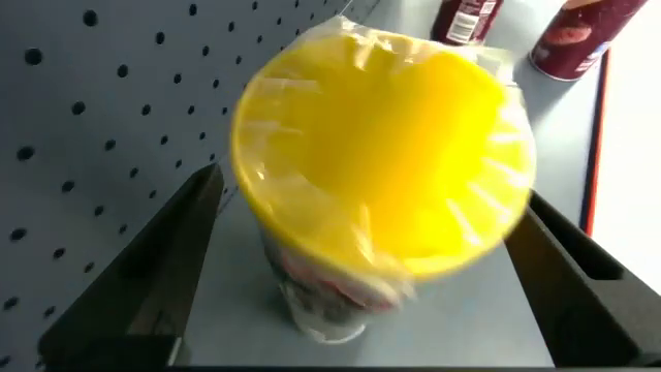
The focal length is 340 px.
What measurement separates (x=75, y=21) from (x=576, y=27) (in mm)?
423

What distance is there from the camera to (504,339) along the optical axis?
250mm

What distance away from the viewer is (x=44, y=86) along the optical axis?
128 millimetres

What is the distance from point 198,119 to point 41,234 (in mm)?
104

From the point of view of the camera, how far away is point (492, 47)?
42.1 centimetres

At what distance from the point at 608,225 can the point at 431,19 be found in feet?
1.040

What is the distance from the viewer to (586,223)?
0.302 meters

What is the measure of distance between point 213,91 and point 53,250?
0.125m

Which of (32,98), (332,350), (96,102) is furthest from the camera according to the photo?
(332,350)

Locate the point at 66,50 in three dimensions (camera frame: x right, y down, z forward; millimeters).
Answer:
(-102, -55, 130)

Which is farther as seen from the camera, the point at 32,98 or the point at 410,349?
the point at 410,349

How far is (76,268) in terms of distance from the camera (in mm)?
176

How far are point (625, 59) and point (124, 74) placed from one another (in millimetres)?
550

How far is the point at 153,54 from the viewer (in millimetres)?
167

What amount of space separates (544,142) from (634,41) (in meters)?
0.256

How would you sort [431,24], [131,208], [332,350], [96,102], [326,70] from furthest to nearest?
[431,24] > [332,350] > [131,208] > [96,102] > [326,70]

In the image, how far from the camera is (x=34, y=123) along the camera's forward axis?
0.130m

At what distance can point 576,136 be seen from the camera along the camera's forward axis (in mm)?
352

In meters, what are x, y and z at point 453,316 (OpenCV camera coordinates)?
(0.093, 0.094, 0.258)

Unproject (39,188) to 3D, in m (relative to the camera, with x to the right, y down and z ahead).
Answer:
(-0.123, -0.002, 0.142)

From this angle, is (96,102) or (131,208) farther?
(131,208)

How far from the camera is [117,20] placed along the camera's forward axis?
0.143 meters
